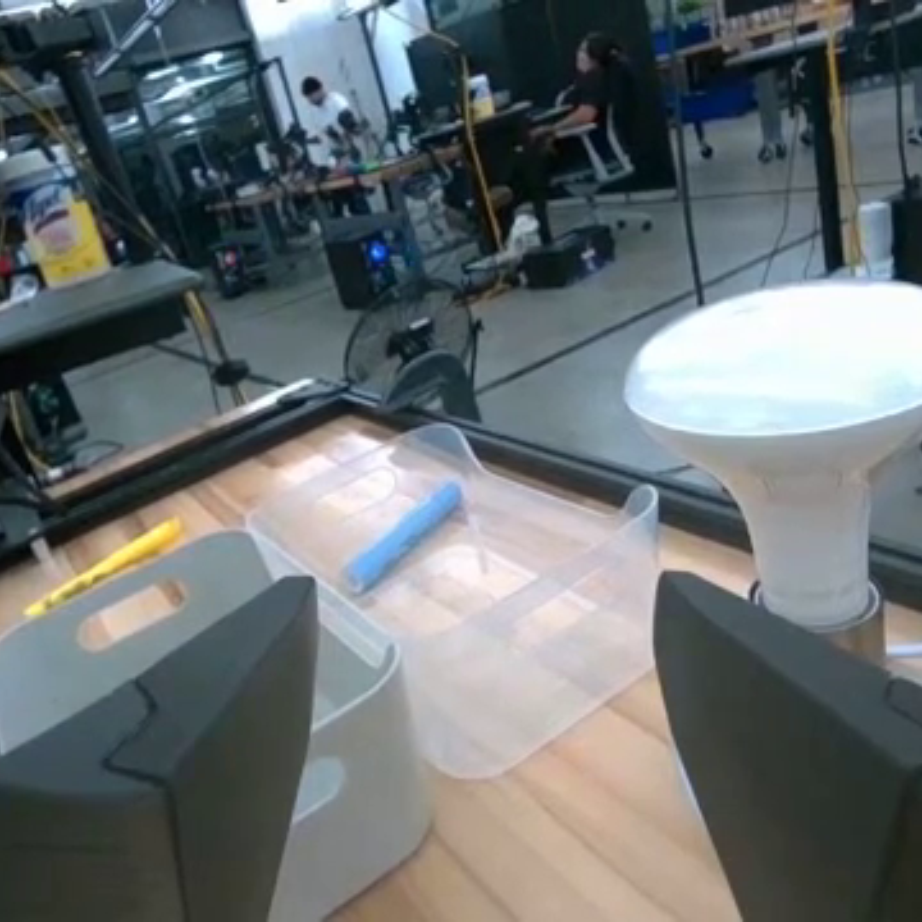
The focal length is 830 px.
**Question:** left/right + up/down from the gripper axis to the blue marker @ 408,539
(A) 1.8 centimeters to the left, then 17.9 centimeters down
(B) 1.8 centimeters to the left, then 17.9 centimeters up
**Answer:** A

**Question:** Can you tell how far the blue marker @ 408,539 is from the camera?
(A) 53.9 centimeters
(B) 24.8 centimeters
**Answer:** A

